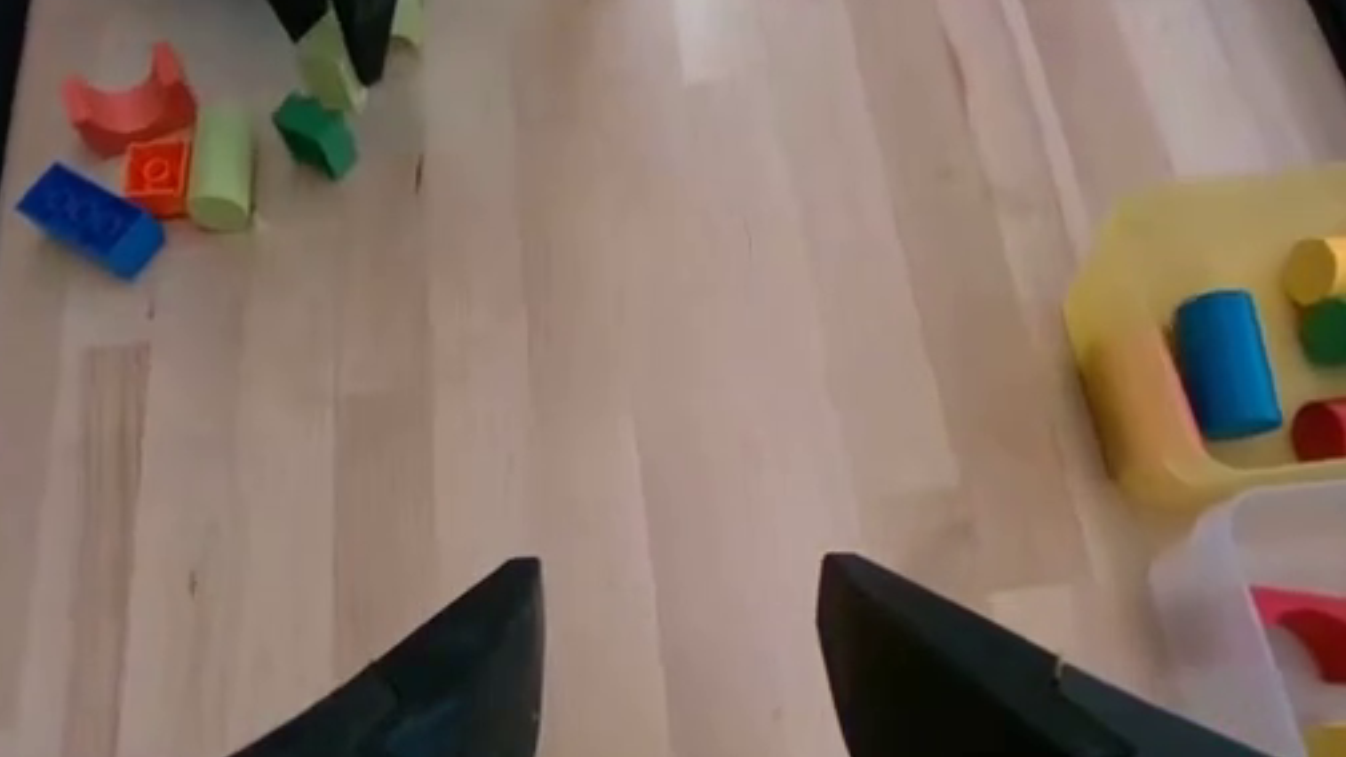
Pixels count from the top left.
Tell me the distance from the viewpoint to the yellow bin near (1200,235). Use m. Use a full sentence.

From the viewpoint of this photo, the yellow bin near (1200,235) is 0.391 m away.

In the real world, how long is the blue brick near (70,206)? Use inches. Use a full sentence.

Lengthwise, the blue brick near (70,206) comes in at around 2.7 in.

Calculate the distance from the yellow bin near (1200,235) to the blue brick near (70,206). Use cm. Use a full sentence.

Measured in 3D, the distance from the yellow bin near (1200,235) to the blue brick near (70,206) is 53.6 cm.

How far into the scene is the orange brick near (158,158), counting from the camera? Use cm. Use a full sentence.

The camera is separated from the orange brick near (158,158) by 43.3 cm.

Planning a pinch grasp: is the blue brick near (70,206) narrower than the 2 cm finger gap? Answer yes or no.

No

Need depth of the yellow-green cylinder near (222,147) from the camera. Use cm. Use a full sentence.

In camera coordinates, the yellow-green cylinder near (222,147) has a depth of 43.6 cm.

